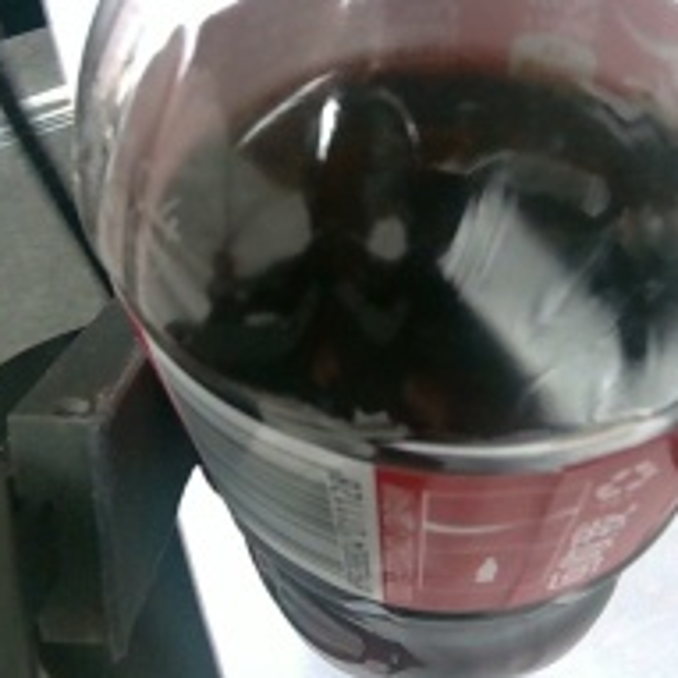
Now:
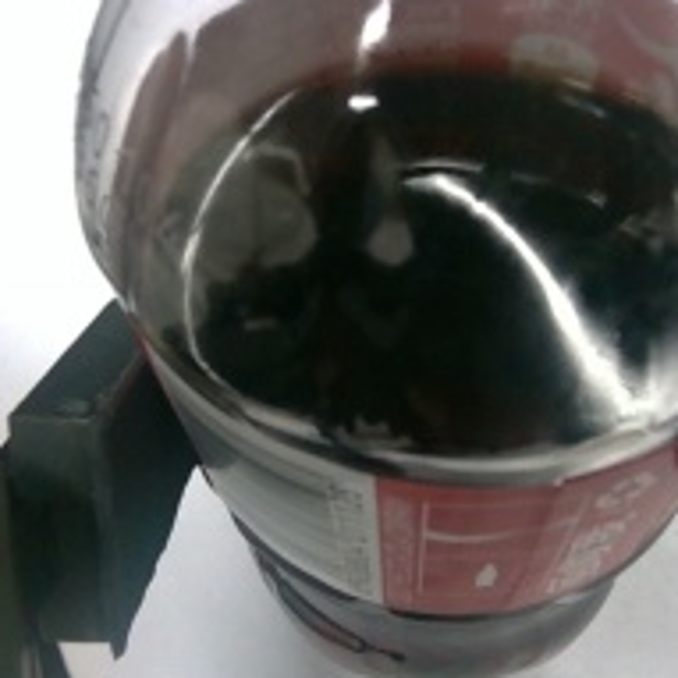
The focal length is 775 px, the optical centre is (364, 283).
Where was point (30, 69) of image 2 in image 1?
hidden
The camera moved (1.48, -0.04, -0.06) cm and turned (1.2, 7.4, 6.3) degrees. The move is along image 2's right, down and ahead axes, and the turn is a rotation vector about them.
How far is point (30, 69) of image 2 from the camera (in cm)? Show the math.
Match in image 1: hidden, so can't triangulate
Estimated depth ~ 30.4 cm
